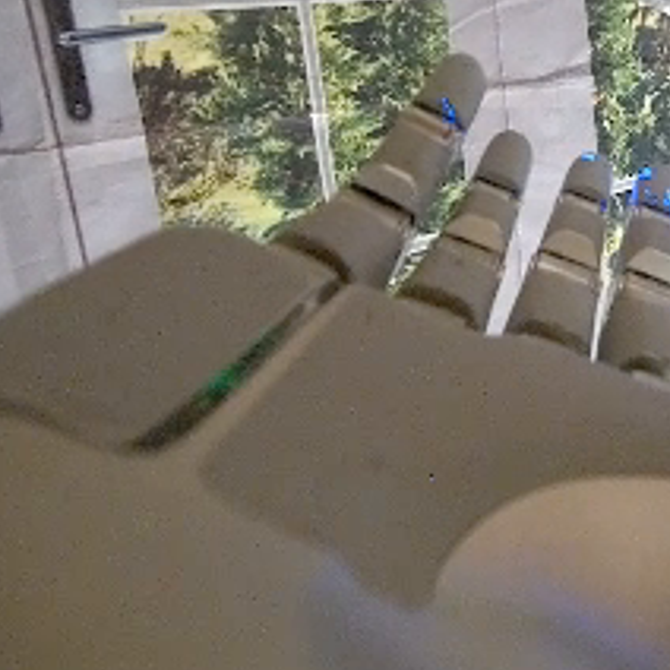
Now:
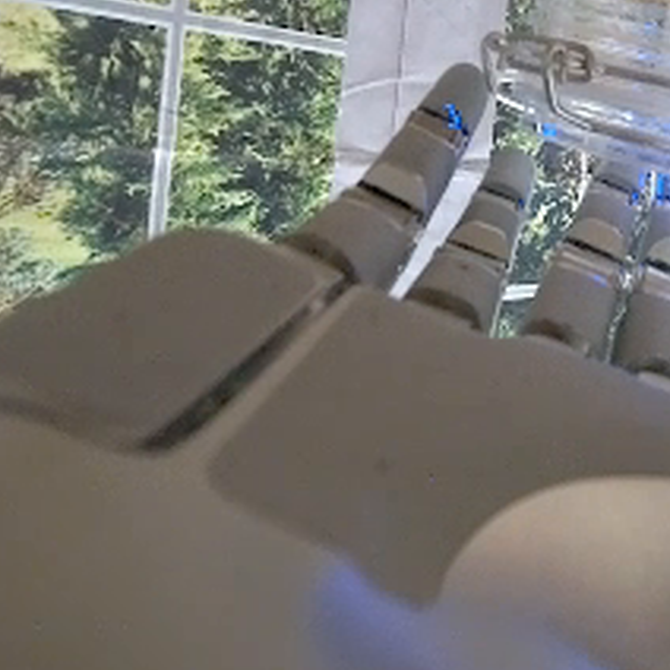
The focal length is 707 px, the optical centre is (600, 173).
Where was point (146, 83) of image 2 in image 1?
[292, 58]
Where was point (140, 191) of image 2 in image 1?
[308, 152]
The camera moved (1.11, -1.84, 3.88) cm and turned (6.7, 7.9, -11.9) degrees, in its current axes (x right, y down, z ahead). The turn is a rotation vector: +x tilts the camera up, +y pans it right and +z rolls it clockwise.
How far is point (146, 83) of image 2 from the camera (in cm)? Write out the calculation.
In image 1: (292, 58)
Lens distortion: small, but non-square pixels can throw off triangulation
Depth ≈ 46.7 cm
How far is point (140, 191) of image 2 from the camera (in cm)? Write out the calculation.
In image 1: (308, 152)
Lens distortion: small
Without the rotation = (308, 152) rotated by (-6.7, -7.9, 11.9) degrees = (190, 161)
Parallax in x = 190 - 140 = 50 px
Pixels from centre = 190 - 600 = -410 px
Depth = (focal length × move right - pixels from centre × move ahead) / parallax = (707 × 1.11 - (-410) × 3.88) / 50 = (784.77 - (-1590.8)) / 50 = 2375.57 / 50 = 47.5 cm
